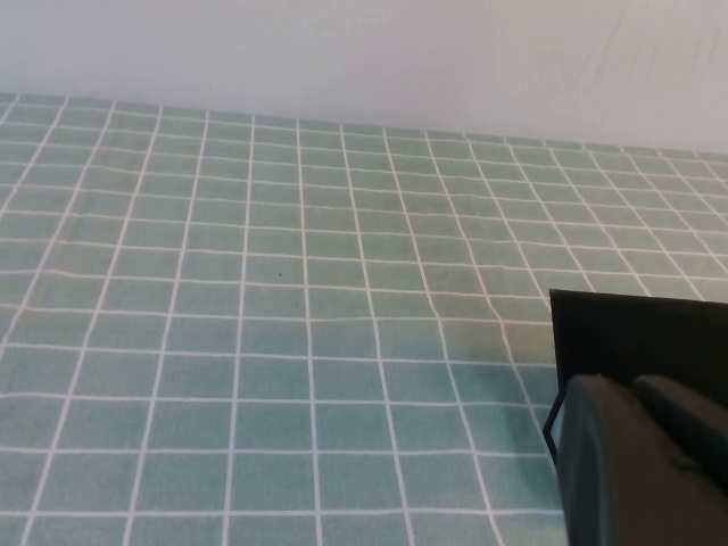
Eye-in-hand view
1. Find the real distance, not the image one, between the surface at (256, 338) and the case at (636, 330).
24.5 centimeters
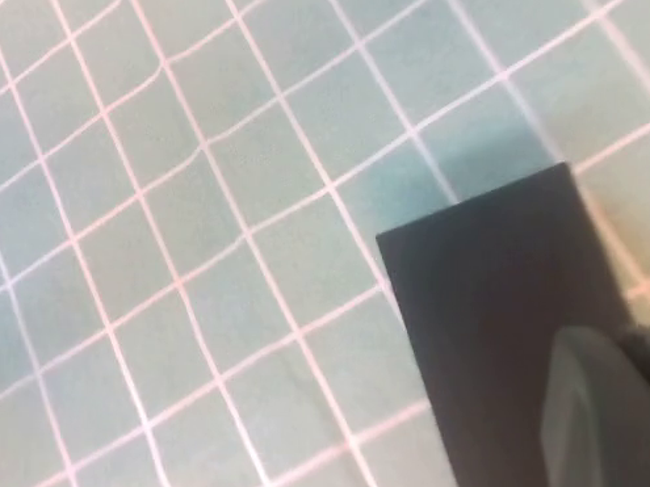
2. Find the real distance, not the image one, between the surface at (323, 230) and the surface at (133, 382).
10.2 centimeters
